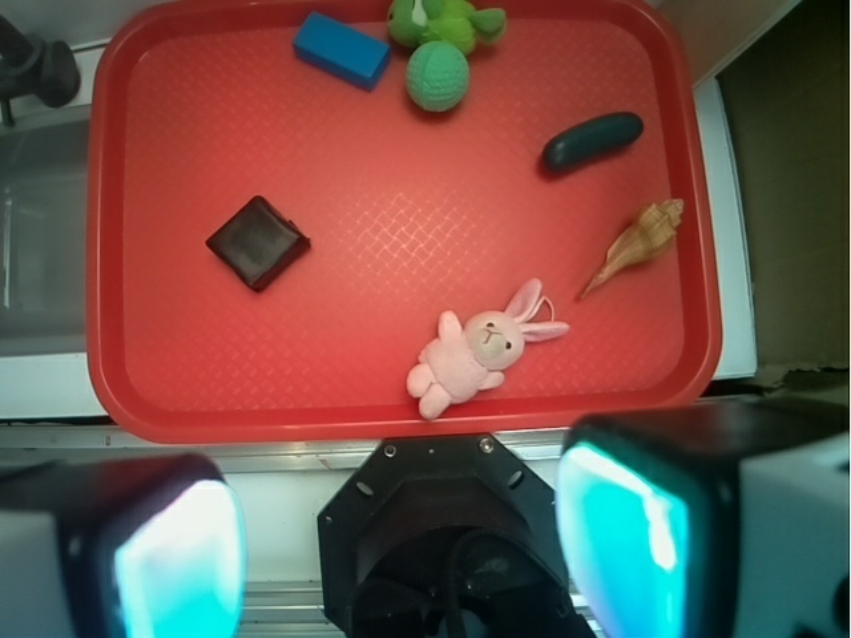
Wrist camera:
To fit around the blue block at (x=342, y=49), the fingers should spread 3.5 cm.
The longest visible dimension of the blue block at (x=342, y=49) is 6.3 cm.
The distance of the green knitted ball at (x=436, y=75) from the seashell at (x=636, y=243) is about 15.8 cm.
For the black block at (x=257, y=241), the width is 4.3 cm.
